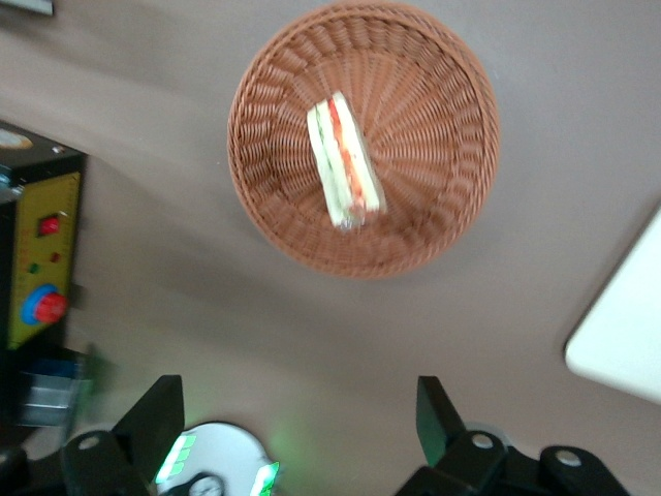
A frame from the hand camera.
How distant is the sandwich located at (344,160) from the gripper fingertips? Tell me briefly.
28.4 cm, roughly.
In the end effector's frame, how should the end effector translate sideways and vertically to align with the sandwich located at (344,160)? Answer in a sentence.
Move 2.5 cm to the right and 10.4 cm up.
